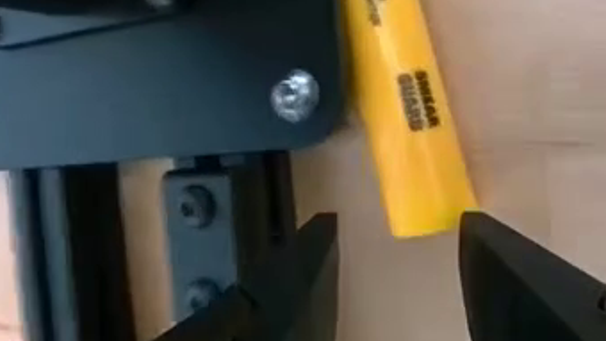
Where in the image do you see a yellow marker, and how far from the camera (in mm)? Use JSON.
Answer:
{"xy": [396, 40], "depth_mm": 119}

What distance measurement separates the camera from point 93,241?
0.15m

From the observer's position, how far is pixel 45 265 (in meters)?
0.15

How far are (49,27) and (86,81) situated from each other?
1.4cm

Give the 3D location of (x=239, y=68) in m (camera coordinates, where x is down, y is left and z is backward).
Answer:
(-0.022, 0.013, -0.122)

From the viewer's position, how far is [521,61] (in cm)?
12.6

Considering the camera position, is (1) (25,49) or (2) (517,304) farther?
(1) (25,49)

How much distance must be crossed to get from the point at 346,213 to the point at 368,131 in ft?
0.09

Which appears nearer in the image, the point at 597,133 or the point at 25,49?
the point at 597,133

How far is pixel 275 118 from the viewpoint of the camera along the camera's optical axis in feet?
0.40

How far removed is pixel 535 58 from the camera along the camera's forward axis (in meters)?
0.12

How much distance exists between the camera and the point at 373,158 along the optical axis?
0.12 meters

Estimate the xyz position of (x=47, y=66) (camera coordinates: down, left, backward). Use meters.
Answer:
(-0.025, 0.060, -0.137)

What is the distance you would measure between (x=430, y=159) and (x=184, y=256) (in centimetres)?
5.9

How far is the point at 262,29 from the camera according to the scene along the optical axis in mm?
120

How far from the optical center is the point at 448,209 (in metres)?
0.12

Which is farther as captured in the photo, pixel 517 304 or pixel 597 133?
pixel 597 133

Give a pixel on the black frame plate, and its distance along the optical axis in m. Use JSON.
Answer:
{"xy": [145, 86], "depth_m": 0.130}
